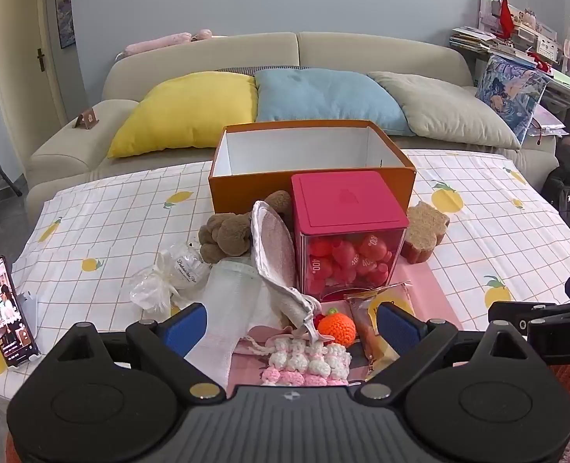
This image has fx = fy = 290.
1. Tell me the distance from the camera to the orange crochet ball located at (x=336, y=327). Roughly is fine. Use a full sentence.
In camera coordinates, the orange crochet ball located at (x=336, y=327) has a depth of 284 millimeters.
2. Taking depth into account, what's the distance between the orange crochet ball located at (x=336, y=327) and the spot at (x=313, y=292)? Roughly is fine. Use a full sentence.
The distance from the orange crochet ball located at (x=336, y=327) to the spot at (x=313, y=292) is 68 millimeters.
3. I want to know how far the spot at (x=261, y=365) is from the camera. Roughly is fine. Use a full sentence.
Along the camera's viewing axis, the spot at (x=261, y=365) is 290 millimeters out.
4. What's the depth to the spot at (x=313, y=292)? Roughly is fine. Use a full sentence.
The z-distance from the camera to the spot at (x=313, y=292) is 344 millimeters.
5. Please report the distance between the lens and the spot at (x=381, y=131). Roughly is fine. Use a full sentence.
Seen from the camera, the spot at (x=381, y=131) lies at a depth of 495 millimeters.
